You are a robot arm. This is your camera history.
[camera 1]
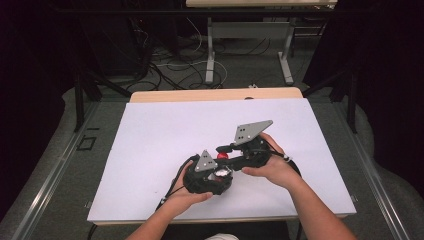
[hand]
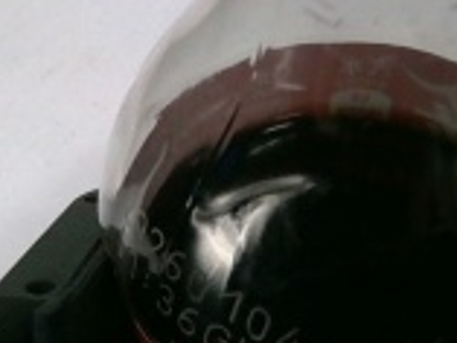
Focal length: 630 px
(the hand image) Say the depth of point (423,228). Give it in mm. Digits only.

65

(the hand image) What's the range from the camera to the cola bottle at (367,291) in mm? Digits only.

65

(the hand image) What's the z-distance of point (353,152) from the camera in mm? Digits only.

66

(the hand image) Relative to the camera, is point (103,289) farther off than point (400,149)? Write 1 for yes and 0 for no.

1

